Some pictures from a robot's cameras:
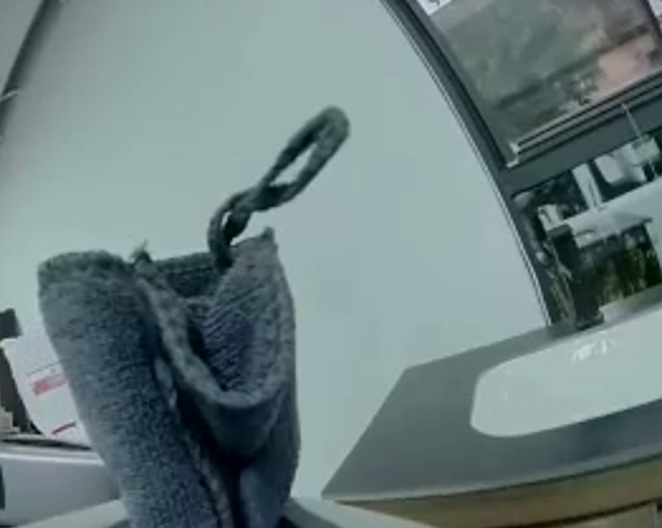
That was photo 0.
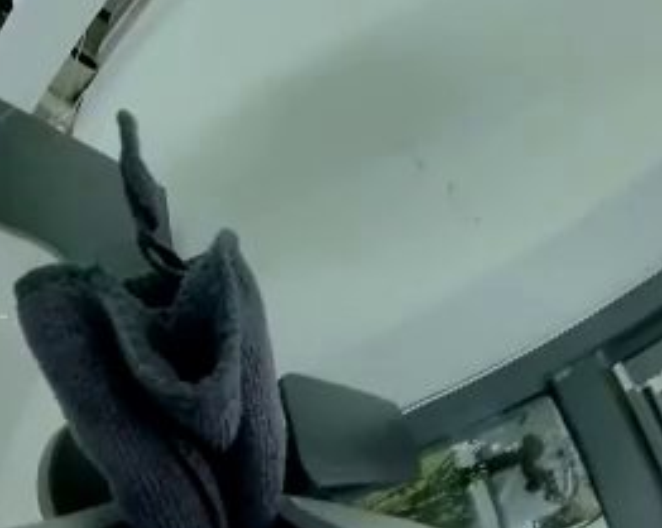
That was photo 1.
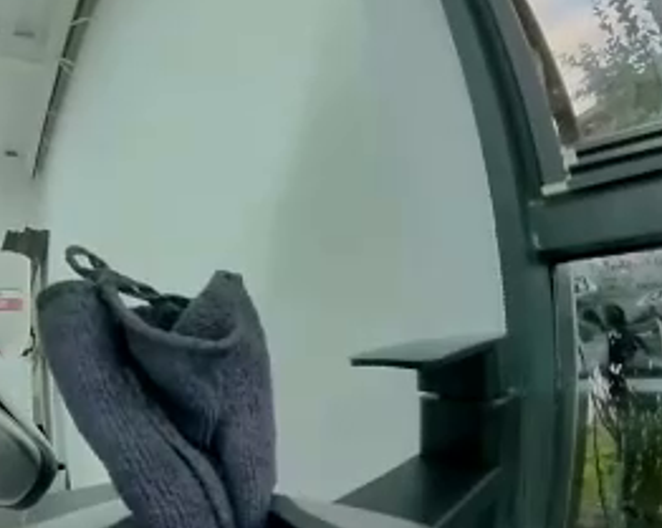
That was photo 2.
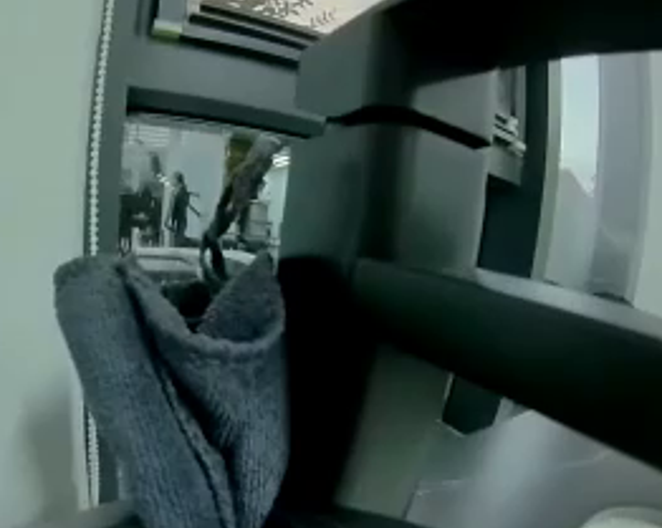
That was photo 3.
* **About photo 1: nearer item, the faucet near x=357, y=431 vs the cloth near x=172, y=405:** The cloth
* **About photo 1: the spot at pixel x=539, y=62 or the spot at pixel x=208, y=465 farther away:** The spot at pixel x=539, y=62
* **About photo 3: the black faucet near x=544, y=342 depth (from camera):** 2.6 inches
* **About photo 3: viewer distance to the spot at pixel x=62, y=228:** 4.8 inches
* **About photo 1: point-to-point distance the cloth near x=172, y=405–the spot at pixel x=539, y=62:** 14.7 inches
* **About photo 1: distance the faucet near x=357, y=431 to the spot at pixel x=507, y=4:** 16.3 inches
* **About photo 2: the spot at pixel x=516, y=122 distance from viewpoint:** 20.3 inches
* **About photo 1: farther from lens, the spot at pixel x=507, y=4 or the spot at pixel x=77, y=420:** The spot at pixel x=507, y=4
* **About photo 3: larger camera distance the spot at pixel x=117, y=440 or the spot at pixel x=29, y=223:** The spot at pixel x=29, y=223
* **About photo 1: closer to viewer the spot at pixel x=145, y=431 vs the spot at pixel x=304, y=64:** The spot at pixel x=145, y=431
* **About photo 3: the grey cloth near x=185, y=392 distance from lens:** 3.1 inches
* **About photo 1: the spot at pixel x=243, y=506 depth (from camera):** 3.0 inches
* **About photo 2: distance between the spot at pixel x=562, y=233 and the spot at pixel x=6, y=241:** 116.7 inches
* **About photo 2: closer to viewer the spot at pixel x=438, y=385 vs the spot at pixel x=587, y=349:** The spot at pixel x=438, y=385
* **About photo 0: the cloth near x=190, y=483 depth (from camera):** 2.6 inches
